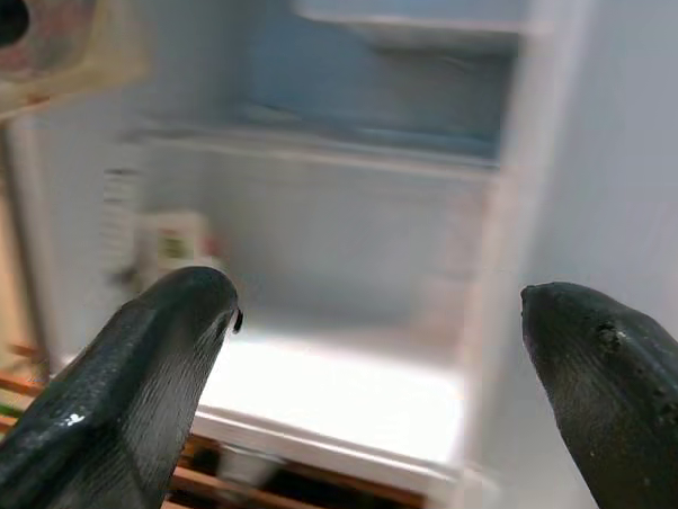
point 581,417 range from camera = 7.9 centimetres.
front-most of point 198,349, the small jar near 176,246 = Point 198,349.
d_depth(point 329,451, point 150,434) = 27.4 centimetres.
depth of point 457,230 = 45.5 centimetres.
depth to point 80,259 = 38.0 centimetres.
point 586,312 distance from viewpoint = 8.0 centimetres.
